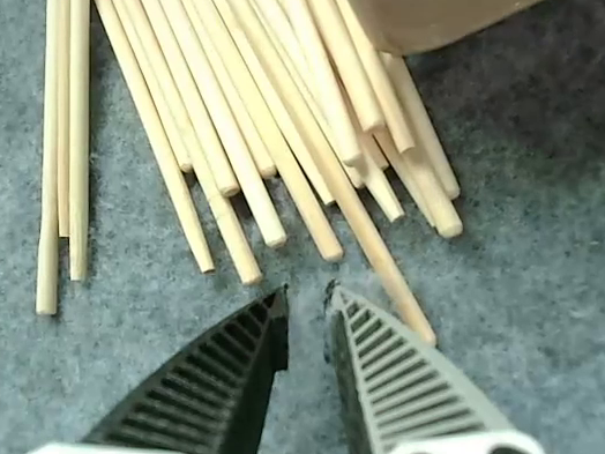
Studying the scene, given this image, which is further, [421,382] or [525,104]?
[525,104]

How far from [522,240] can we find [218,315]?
0.081m

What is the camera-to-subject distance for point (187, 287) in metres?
0.148

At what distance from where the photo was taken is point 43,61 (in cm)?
16.6

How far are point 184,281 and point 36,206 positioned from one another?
2.15 inches

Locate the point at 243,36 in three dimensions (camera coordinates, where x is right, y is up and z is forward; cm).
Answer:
(-1.6, 5.1, 14.0)

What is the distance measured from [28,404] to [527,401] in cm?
13.9

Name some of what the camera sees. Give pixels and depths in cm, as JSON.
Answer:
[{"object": "wooden chopsticks", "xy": [237, 117], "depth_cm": 14.0}]

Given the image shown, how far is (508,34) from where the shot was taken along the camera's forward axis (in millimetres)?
131

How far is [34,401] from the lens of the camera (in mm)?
159

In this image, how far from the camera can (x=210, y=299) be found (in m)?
0.145

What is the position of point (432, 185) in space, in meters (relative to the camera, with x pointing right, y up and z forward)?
(0.031, 0.010, 0.126)

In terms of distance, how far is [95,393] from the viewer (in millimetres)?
153

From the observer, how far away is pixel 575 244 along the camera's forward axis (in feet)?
0.405

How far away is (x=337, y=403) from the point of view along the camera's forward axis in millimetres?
135

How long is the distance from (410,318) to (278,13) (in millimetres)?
84

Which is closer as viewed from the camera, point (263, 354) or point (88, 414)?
point (263, 354)
